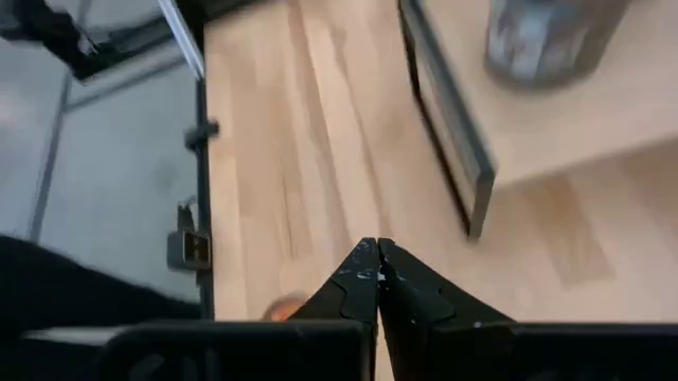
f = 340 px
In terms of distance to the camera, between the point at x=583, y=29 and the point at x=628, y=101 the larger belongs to the point at x=628, y=101.
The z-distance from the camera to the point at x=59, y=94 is 218 centimeters.
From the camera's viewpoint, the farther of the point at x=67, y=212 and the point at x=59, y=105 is the point at x=59, y=105.
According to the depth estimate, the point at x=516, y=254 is 34 centimeters from the camera.
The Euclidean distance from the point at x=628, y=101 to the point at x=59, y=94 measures 285 centimeters.
